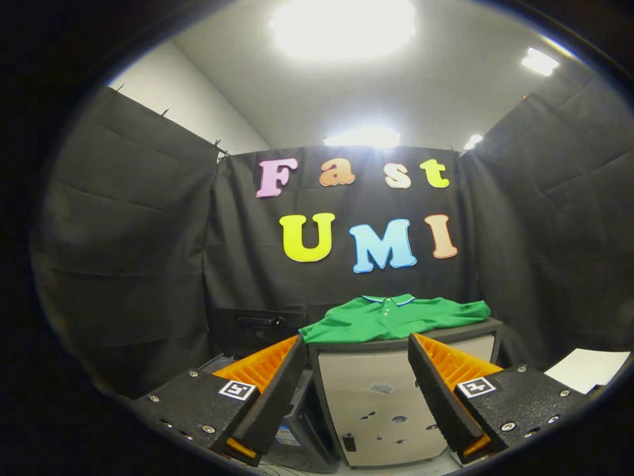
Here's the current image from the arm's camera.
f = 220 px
Q: What's the distance between the green polo shirt near [394, 316] and the spot at pixel [308, 221]?
A) 225.0in B) 66.0in C) 35.8in D) 121.9in
A: C)
Q: For this image, determine the depth of the green polo shirt near [394, 316].
A) 9.4in B) 17.9in
A: B)
Q: I want to know how far the spot at pixel [207, 242] is from the camera.
A) 141.9in B) 80.9in C) 26.3in D) 46.1in
A: D)
Q: For this photo, is the washing machine near [387, 396] or the spot at pixel [257, 237] closer to the camera?
A) the washing machine near [387, 396] B) the spot at pixel [257, 237]
A: A)
Q: Determine whether the spot at pixel [308, 221] or the spot at pixel [362, 334] is closer to the camera.
A) the spot at pixel [308, 221] B) the spot at pixel [362, 334]
A: B)
Q: Give the 3D distance separating the washing machine near [387, 396] and the spot at pixel [283, 277].
A) 7.5in B) 78.9in C) 36.0in D) 16.5in
A: C)
